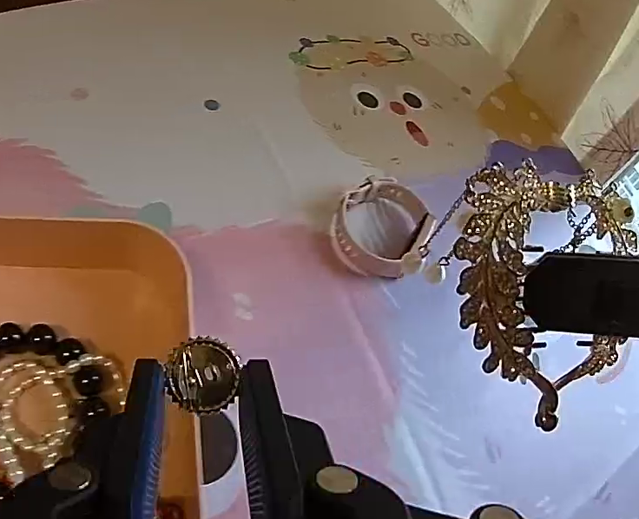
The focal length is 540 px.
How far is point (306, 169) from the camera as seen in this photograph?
349mm

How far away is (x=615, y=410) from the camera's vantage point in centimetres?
34.6

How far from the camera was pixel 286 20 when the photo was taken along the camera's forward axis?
0.435 meters

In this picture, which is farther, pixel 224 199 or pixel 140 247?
pixel 224 199

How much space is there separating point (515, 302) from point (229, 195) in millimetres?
216

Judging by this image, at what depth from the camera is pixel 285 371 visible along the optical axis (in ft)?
0.894

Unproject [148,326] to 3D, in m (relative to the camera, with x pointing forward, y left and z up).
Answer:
(0.256, 0.085, -0.034)

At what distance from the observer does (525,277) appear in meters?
0.133

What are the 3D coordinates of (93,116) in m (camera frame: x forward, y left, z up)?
(0.312, 0.142, 0.093)

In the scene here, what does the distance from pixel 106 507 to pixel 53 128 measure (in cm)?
28.6

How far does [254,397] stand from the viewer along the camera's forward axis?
107mm

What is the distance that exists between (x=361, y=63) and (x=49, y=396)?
0.356 m

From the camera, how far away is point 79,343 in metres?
0.227

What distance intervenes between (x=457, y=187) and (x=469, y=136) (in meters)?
0.066

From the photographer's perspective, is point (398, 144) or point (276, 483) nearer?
point (276, 483)

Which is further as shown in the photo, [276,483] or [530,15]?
[530,15]

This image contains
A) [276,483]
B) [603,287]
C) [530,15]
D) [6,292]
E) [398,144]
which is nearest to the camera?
[276,483]

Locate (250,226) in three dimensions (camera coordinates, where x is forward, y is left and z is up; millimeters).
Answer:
(310, 40, 19)

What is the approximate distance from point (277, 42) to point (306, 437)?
380mm

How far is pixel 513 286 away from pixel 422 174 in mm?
262

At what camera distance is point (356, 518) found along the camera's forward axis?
7.4cm

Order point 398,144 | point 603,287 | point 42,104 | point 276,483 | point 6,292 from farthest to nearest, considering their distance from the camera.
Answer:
1. point 398,144
2. point 42,104
3. point 6,292
4. point 603,287
5. point 276,483

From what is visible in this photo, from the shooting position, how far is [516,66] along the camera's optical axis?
0.509 metres
